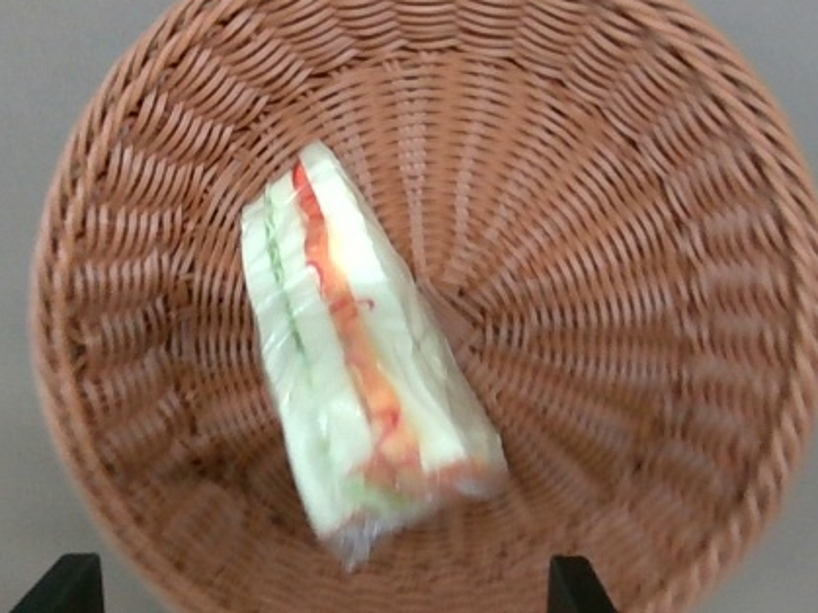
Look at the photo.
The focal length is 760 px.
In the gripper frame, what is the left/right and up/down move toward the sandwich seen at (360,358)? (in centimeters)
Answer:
0.4 to the right, 3.0 up
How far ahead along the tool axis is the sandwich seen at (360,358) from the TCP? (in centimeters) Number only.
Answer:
7.3
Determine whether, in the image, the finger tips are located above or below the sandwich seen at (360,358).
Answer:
Below
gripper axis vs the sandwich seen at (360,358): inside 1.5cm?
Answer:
No
